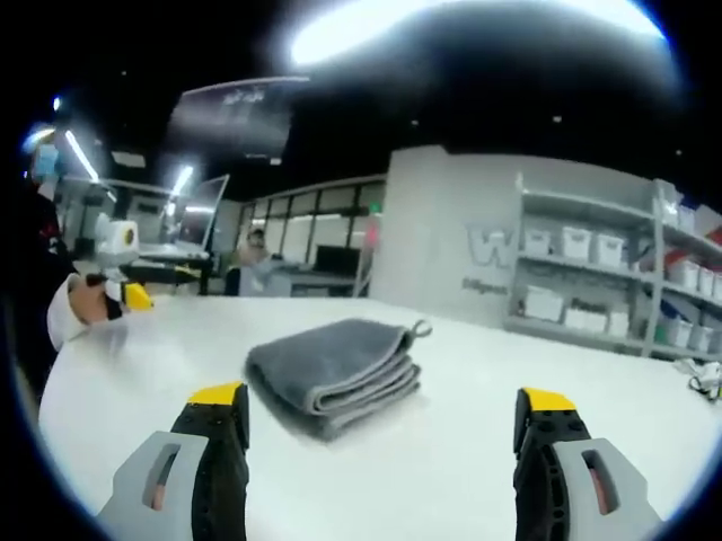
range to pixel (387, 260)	292.5 cm
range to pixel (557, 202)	157.8 cm
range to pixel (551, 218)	199.2 cm
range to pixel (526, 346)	61.8 cm
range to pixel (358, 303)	104.6 cm
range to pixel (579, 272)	182.2 cm
